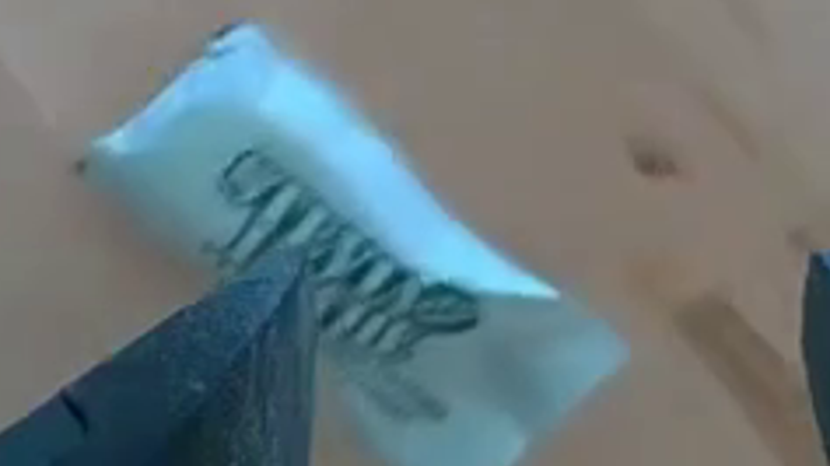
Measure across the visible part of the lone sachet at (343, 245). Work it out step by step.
Real span ≈ 5.9 cm
Opposite edges: (172, 79), (539, 435)
Apparent span = sqrt((539 - 172)^2 + (435 - 79)^2) = 511 px
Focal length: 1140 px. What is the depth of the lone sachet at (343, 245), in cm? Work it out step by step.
Depth = focal length * real span / apparent span = 1140 * 5.9 / 511 = 13.2 cm
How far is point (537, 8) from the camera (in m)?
0.131
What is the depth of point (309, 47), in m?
0.132
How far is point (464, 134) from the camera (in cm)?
13.3
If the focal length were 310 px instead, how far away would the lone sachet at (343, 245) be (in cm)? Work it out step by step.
Depth = focal length * real span / apparent span = 310 * 5.9 / 511 = 3.6 cm
